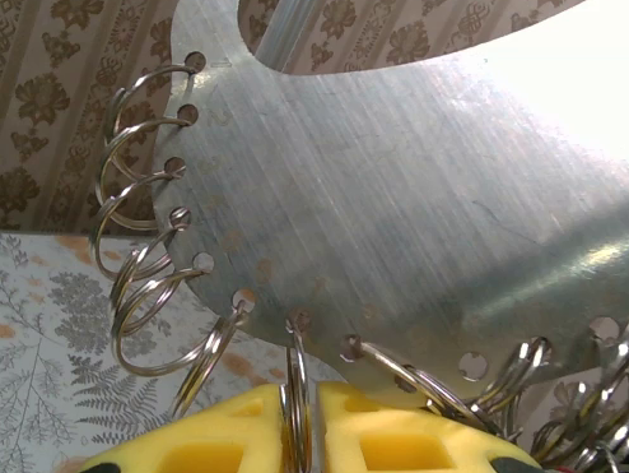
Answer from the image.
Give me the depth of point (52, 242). 63.5 cm
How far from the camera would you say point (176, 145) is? 8.7 cm
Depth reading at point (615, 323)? 7.4 cm
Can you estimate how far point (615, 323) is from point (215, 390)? 51.3 cm
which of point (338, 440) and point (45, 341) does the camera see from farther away point (45, 341)
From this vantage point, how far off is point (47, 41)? 59.2 cm
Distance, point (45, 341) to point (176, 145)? 47.5 cm
